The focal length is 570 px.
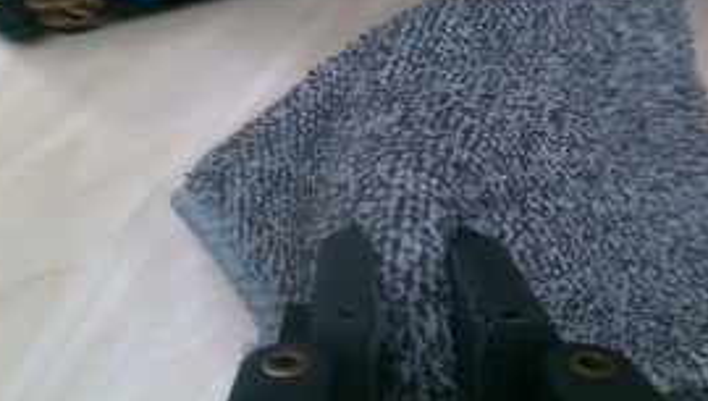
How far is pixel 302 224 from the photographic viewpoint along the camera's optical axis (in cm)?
10.1

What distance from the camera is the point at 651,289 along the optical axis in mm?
91

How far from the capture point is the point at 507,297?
0.073 meters

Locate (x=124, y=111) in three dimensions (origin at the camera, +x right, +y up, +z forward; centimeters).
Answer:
(-6.4, 2.5, 16.0)

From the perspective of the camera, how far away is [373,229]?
0.089m

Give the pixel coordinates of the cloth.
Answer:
[565,148]

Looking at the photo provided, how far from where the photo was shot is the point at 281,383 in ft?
0.211

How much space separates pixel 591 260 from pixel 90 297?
0.118 meters

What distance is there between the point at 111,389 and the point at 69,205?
0.050 metres

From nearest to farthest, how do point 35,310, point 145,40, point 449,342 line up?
point 449,342
point 35,310
point 145,40

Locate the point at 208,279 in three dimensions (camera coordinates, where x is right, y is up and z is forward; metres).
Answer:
(-0.038, -0.021, 0.146)

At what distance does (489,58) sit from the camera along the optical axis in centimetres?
12.6

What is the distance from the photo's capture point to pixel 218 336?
5.57 inches

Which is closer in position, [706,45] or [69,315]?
[69,315]

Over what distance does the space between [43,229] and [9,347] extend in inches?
1.22

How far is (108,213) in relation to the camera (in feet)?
0.493

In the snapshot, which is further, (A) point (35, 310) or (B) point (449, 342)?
(A) point (35, 310)
